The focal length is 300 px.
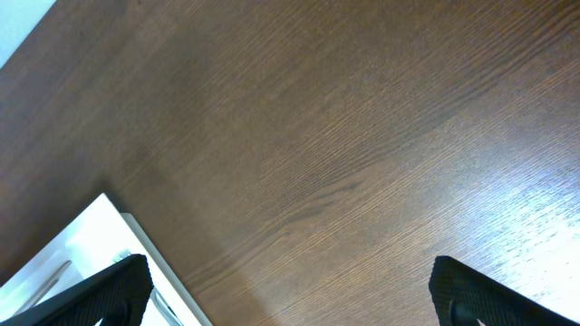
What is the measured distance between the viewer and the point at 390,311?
327 millimetres

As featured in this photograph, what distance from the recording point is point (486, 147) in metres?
0.293

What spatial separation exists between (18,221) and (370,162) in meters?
0.500

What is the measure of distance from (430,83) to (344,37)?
3.95 inches

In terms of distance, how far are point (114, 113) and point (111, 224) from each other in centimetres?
14.1

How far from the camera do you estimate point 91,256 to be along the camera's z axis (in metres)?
0.368

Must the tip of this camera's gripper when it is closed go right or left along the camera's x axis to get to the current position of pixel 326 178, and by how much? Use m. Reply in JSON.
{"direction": "right", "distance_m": 0.044}

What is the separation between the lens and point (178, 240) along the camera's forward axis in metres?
0.373

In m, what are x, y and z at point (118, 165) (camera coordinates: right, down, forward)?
(-0.221, 0.004, 0.382)

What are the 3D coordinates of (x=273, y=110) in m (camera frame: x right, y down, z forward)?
(-0.016, -0.059, 0.334)

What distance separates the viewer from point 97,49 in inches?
14.73

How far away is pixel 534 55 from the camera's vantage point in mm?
278

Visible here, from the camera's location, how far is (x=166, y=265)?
37.3cm

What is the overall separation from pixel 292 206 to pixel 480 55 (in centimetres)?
24.7

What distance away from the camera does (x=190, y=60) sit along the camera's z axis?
35.0cm

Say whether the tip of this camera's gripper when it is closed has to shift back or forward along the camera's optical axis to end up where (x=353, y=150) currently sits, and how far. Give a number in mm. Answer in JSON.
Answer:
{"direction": "forward", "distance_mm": 225}

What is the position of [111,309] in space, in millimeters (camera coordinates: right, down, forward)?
(-46, 38, 76)

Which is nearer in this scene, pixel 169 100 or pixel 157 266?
pixel 157 266

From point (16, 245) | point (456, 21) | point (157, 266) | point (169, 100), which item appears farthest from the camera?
point (16, 245)

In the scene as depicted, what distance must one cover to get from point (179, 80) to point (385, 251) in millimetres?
311

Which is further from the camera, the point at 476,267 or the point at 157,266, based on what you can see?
the point at 157,266

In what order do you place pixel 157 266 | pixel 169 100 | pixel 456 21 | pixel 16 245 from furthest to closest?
pixel 16 245 > pixel 169 100 > pixel 157 266 > pixel 456 21

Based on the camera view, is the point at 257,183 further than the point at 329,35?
Yes

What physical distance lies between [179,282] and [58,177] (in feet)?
0.738

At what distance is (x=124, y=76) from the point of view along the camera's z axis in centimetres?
36.9

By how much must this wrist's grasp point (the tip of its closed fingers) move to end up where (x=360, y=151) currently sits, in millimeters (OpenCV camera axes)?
(79, -46, 224)

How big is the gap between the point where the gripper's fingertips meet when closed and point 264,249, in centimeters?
26.7
